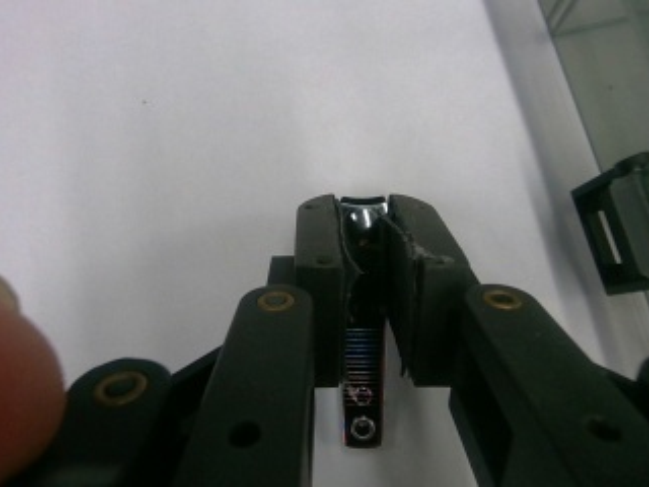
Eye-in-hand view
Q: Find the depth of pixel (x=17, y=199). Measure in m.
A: Around 0.123 meters.
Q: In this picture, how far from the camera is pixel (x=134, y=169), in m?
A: Around 0.122 meters.
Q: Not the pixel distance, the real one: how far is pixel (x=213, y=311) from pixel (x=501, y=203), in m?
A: Around 0.079 meters.
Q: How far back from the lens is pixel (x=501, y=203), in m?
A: Around 0.113 meters.
